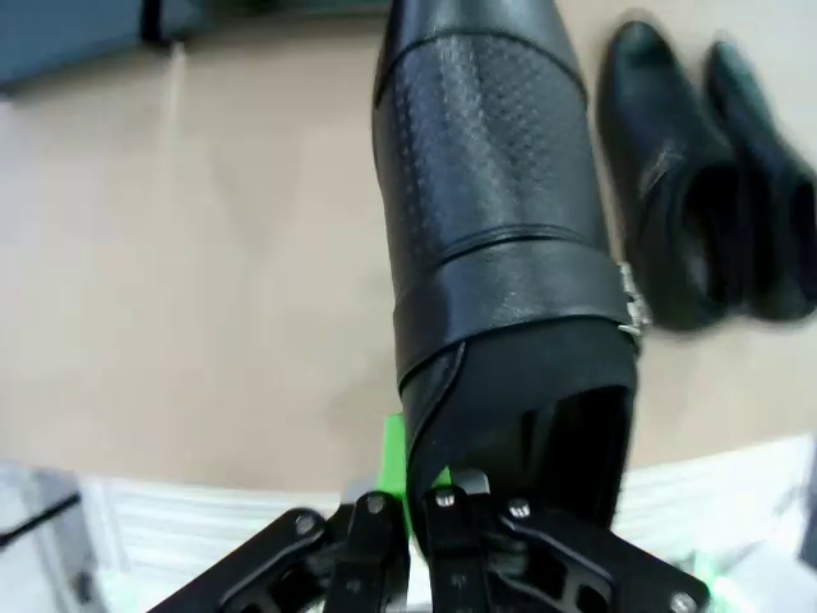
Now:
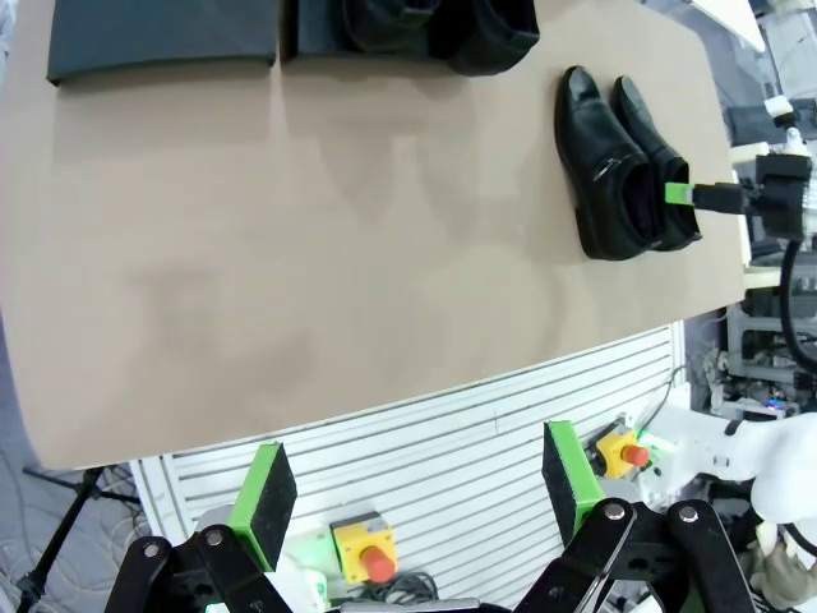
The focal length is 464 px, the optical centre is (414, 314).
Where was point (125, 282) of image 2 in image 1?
[23, 285]
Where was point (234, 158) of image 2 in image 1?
[121, 162]
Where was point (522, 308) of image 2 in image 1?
hidden
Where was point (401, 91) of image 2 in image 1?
[331, 65]
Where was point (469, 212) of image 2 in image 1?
hidden
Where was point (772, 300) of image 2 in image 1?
out of view
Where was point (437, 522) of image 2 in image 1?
out of view
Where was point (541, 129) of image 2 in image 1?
hidden
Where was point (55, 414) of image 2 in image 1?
out of view
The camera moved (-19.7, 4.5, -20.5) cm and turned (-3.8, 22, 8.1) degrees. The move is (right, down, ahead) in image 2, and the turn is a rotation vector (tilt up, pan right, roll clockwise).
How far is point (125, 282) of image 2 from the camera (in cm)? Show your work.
Match in image 1: (23, 285)
Lens distortion: too large to triangulate
Estimated depth ≈ 36.5 cm
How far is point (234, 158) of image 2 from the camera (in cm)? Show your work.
Match in image 1: (121, 162)
Lens distortion: too large to triangulate
Estimated depth ≈ 40.1 cm
